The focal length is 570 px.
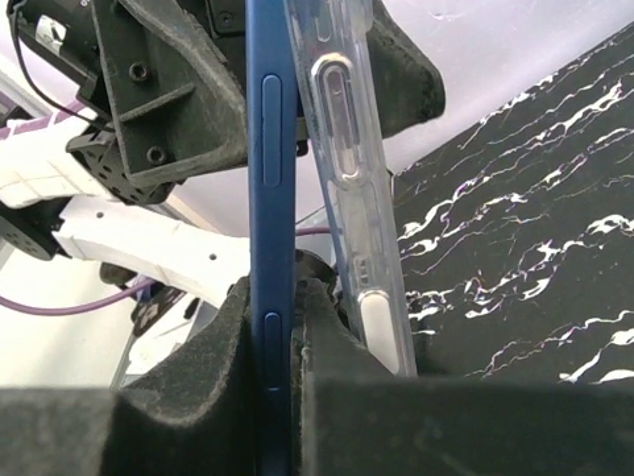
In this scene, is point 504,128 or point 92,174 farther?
point 504,128

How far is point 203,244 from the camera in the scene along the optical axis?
1.660ft

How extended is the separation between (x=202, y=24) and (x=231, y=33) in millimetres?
12

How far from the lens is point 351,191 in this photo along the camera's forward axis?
93 millimetres

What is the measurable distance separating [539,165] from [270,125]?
1.715 feet

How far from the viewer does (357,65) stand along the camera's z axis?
0.284ft

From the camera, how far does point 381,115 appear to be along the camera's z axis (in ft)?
0.610

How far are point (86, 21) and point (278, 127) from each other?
224 mm

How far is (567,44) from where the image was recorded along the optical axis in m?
0.631

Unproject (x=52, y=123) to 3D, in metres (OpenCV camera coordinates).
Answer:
(-0.198, -0.086, 0.420)

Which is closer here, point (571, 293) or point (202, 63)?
point (202, 63)

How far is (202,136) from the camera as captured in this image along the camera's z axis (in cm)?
17.2

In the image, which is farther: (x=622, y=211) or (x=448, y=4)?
(x=448, y=4)

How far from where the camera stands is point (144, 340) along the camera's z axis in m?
0.937

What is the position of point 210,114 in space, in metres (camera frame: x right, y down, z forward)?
(-0.031, -0.036, 0.163)

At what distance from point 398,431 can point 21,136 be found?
47.6 cm

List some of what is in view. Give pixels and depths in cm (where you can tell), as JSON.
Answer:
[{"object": "blue phone", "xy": [268, 136], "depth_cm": 8.9}, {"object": "clear case", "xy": [345, 124]}]

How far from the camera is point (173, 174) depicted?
7.31 inches
